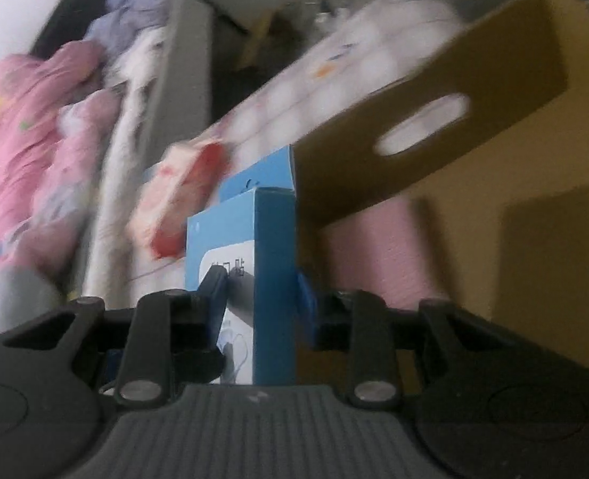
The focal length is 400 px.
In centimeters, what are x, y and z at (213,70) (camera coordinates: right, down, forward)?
(-32.3, -67.8, 148.0)

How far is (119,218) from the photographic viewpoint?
708 mm

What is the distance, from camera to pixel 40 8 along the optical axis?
58.25 inches

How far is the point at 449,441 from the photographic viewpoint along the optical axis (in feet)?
0.16

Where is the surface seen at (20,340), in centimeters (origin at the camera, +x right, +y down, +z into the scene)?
(-5.6, 2.3, 6.8)

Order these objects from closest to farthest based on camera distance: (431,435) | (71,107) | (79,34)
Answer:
(431,435), (71,107), (79,34)

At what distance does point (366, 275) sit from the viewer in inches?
12.80

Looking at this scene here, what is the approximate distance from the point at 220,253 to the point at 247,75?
4.796ft

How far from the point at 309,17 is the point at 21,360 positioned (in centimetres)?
169.5

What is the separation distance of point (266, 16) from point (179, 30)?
36.8 centimetres

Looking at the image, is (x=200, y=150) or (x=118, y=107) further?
(x=118, y=107)

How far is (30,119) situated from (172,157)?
1057 millimetres

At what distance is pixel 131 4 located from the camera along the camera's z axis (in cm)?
122.6

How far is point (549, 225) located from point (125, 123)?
890 millimetres

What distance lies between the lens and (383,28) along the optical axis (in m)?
0.46

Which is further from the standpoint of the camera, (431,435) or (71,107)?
(71,107)

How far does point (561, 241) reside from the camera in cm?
24.7

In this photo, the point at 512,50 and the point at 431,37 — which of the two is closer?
the point at 512,50

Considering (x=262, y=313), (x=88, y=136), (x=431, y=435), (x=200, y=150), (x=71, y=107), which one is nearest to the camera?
(x=431, y=435)

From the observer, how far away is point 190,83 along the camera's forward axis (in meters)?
1.22

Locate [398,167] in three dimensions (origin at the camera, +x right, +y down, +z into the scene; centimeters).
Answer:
(9.1, -6.1, 33.6)

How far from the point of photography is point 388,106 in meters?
0.30

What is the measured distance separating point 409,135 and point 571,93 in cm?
15.4
